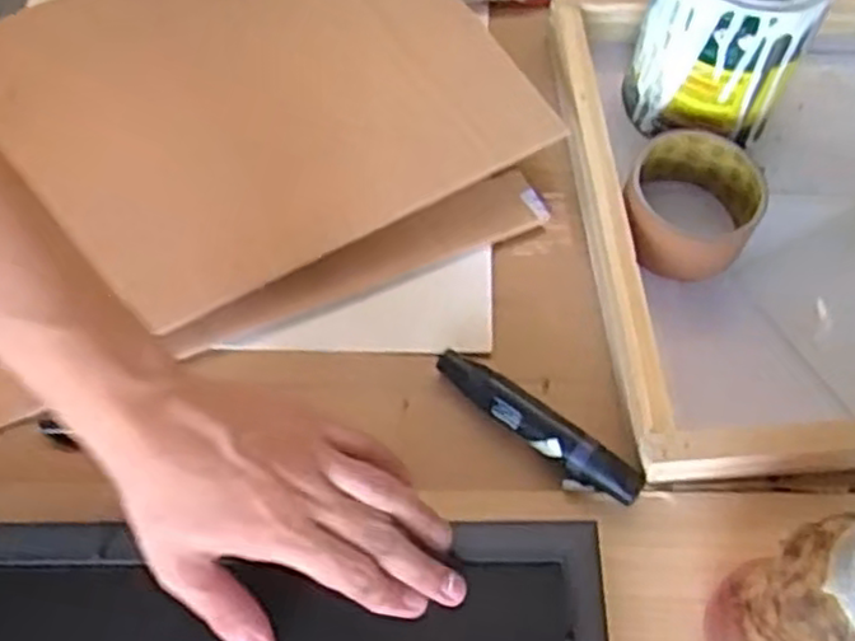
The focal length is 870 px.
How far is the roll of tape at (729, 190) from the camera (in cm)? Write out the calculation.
Edges: (695, 130), (695, 281)
True size across the line of sight ≈ 9.6 cm
Size in pixels = 281 − 130 = 151 px
Depth = focal length × true size / size in pixels = 870 × 9.6 / 151 = 55.3 cm
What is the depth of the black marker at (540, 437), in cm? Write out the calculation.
Edges: (437, 358), (637, 498)
True size across the line of sight ≈ 13.6 cm
Size in pixels = √((637 − 437)² + (498 − 358)²) = 244 px
Depth = focal length × true size / size in pixels = 870 × 13.6 / 244 = 48.5 cm
